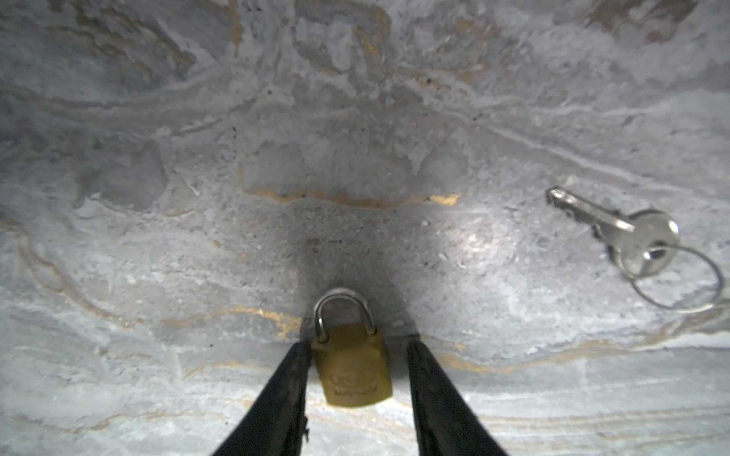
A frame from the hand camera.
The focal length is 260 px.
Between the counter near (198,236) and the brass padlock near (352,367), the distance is 7 cm.
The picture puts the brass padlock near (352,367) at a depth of 9 cm.
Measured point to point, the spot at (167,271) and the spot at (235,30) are 8 cm apart.
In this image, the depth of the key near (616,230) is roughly 8 cm.
